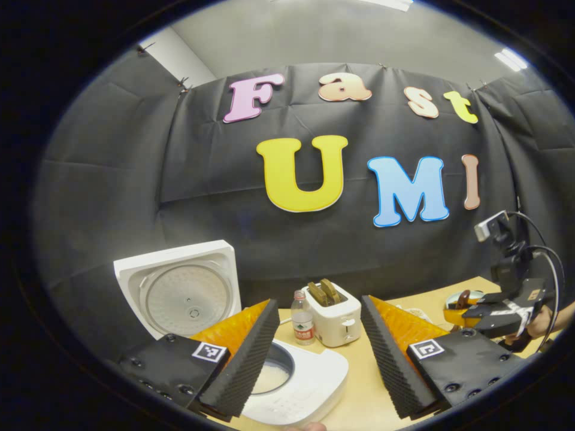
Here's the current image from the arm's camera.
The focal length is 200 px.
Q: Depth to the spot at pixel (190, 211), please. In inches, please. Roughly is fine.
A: Depth: 31 in.
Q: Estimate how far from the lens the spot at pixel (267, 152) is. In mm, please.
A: Roughly 744 mm.
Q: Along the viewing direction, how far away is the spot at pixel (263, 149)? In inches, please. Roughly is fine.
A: 29 in from the camera.
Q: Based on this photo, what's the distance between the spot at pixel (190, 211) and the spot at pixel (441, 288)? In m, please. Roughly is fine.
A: Around 1.25 m.
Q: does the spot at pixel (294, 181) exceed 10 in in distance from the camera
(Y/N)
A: Y.
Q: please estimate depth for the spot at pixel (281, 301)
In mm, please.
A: The spot at pixel (281, 301) sits about 781 mm away.
